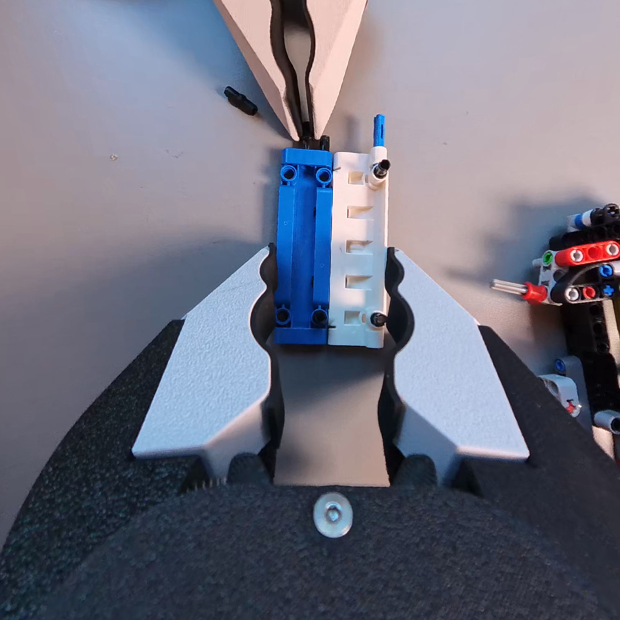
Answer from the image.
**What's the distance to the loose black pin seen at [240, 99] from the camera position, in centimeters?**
15.0 cm.

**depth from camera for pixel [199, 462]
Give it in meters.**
0.065 m.

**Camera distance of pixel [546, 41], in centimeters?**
15.2 cm.

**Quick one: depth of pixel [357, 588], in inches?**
1.8 in.

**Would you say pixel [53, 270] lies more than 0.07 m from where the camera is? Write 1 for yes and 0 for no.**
1

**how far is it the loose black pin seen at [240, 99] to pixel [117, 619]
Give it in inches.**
6.7 in.

